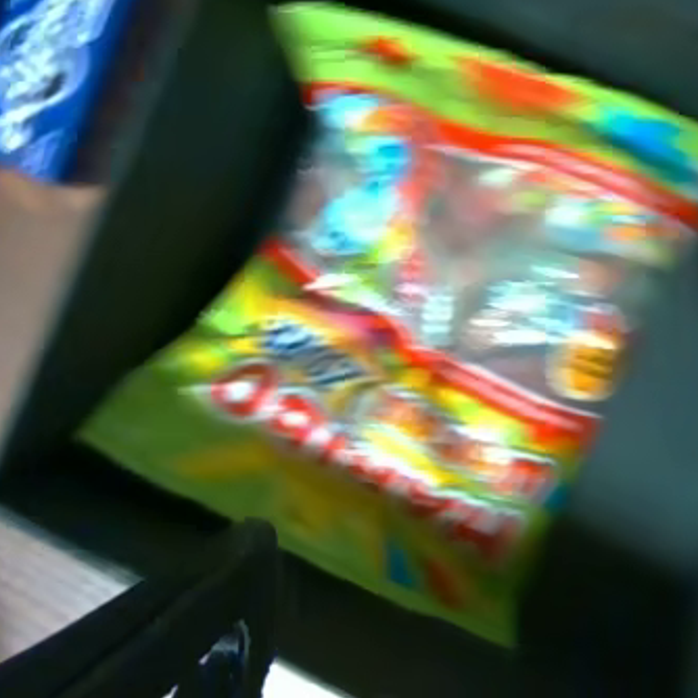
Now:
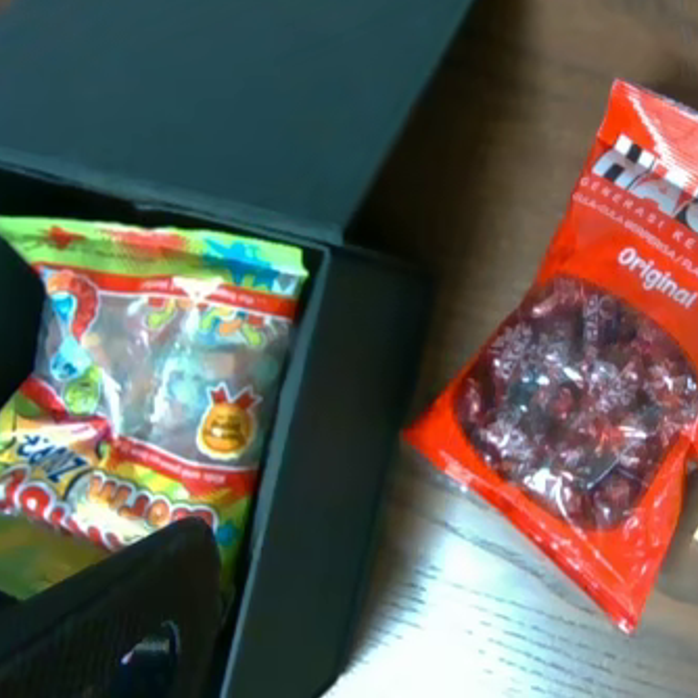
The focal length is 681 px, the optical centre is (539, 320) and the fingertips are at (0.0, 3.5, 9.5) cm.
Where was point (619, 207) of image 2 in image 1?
out of view
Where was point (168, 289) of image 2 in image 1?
[539, 160]
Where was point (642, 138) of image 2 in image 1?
out of view
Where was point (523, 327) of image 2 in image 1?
out of view
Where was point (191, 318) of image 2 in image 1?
[563, 207]
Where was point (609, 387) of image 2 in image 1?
out of view
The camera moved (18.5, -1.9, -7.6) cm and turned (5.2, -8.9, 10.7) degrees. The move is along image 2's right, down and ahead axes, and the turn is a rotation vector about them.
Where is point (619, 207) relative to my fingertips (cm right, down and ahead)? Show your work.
Match in image 1: out of view, so can't triangulate
Estimated depth ≈ 24.1 cm
Right of the camera = (x − centre x) × depth / focal length = (619 − 539) × 24.1 / 681 = 2.8 cm
Down from the camera = (y − centre y) × depth / focal length = (207 − 320) × 24.1 / 681 = -4.0 cm
From the fingertips = (right, down, depth) − fingertips = (2.8, -4.0, 24.1) − (0.0, 3.5, 9.5) = (2.8, -7.5, 14.6) cm
Is that point where the fingertips would close? no
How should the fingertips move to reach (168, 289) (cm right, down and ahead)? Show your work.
Match in image 1: (539, 160)
Lens distortion: small
Without the rotation = (539, 160) rotated by (-5.2, 8.9, -10.7) degrees = (620, 216)
Shift in x = 620 − 168 = 452 px
Pixels from centre = 620 − 539 = 81 px
Depth = (focal length × move right − pixels from centre × move ahead) / shift = (681 × 18.5 − 81 × (-7.6)) / 452 = (12598.5 − (-615.6)) / 452 = 13214.1 / 452 = 29.2 cm
Right of the camera ≈ -16.1 cm
Down from the camera ≈ -1.4 cm
From the fingertips = (right, down, depth) − fingertips = (-16.1, -1.4, 29.2) − (0.0, 3.5, 9.5) = (-16.1, -4.9, 19.7) cm
Is that point where the fingertips would close? no
